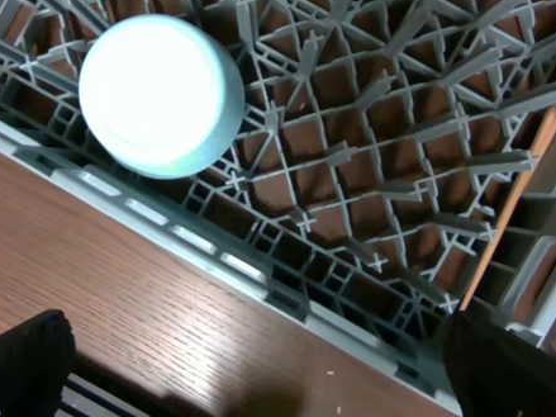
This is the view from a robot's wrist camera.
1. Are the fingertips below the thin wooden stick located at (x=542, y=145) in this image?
Yes.
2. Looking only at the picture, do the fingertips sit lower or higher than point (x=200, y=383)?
Higher.
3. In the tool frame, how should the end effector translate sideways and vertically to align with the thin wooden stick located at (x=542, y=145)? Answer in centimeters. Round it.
23 centimeters right, then 4 centimeters down.
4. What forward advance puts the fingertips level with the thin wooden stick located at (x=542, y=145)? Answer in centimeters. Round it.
Approximately 24 centimeters.
